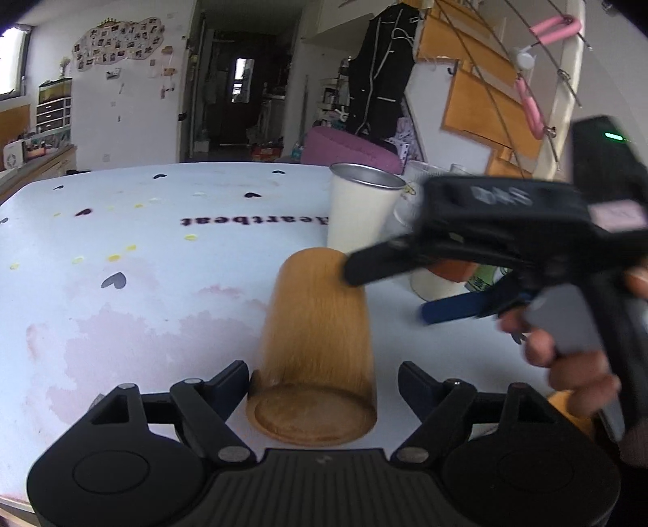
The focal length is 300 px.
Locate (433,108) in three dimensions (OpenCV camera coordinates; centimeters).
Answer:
(36.3, -62.4, 81.9)

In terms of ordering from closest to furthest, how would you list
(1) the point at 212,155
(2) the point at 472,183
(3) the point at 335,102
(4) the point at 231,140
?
(2) the point at 472,183, (3) the point at 335,102, (1) the point at 212,155, (4) the point at 231,140

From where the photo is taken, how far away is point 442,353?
25.3 cm

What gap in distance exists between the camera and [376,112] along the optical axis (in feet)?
3.462

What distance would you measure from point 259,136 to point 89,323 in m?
4.066

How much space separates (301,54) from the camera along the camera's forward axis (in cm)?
210.4

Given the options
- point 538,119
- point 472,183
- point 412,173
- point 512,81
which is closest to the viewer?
point 472,183

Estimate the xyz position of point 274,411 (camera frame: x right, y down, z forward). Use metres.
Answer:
(-0.022, 0.052, 0.130)

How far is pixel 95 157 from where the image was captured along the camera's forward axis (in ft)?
6.629

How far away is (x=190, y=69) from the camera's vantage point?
2.116 meters

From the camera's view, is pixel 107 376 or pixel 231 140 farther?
pixel 231 140

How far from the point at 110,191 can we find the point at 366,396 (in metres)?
0.560

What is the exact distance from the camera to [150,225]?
34.7cm

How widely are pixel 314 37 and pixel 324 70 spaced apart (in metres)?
0.452

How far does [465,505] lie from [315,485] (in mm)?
29

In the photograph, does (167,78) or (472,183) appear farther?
(167,78)

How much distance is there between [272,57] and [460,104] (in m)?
4.028

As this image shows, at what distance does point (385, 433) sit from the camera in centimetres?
18.2

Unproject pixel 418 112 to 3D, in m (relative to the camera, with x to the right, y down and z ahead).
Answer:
(0.335, -0.654, 0.896)

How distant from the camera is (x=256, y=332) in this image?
0.776ft

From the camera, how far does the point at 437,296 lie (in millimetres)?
304

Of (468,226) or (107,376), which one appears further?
(107,376)

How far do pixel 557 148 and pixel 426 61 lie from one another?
592mm
